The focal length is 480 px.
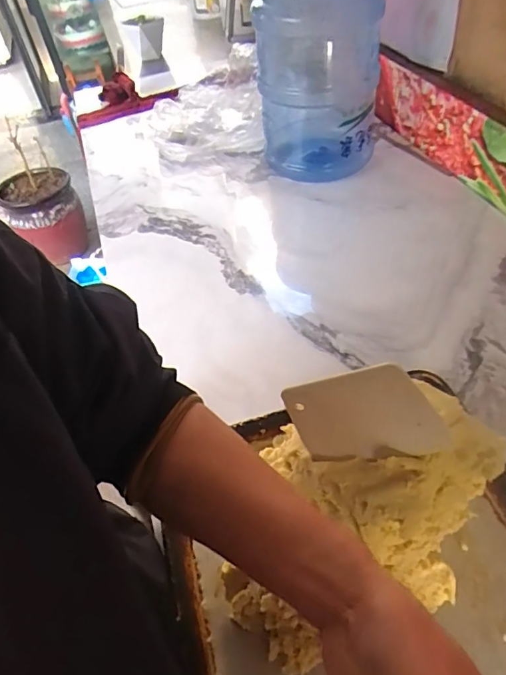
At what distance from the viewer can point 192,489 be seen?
317mm

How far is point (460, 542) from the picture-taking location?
21.86 inches

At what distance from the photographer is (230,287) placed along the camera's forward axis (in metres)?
0.928

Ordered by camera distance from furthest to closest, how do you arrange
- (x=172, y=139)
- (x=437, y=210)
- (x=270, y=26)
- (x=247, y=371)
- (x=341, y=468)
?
(x=172, y=139)
(x=437, y=210)
(x=270, y=26)
(x=247, y=371)
(x=341, y=468)

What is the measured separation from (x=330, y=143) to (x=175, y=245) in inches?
19.27

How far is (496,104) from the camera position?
0.993 meters

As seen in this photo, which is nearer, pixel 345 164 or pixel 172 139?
pixel 345 164

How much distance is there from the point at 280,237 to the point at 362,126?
0.310m

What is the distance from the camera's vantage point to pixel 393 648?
0.242 m

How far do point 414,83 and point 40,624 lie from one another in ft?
4.211

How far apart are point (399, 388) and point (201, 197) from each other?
0.936 m

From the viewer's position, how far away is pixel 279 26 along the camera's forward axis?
0.915 metres

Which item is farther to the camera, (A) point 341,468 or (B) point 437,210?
(B) point 437,210

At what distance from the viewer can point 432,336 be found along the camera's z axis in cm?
77.9

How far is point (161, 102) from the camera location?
55.50 inches

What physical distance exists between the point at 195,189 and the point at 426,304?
0.671 meters

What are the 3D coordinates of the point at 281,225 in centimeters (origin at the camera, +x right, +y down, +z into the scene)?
(6.5, -25.2, 107.0)

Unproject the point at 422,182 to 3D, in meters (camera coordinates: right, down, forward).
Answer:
(0.393, -0.361, 1.100)

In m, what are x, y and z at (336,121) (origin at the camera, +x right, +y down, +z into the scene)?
(0.200, -0.517, 1.137)

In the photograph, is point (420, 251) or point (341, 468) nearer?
point (341, 468)

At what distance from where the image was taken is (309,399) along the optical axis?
1.334 ft

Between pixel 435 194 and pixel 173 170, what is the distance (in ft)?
2.215

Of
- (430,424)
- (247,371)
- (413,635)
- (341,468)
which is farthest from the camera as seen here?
(247,371)
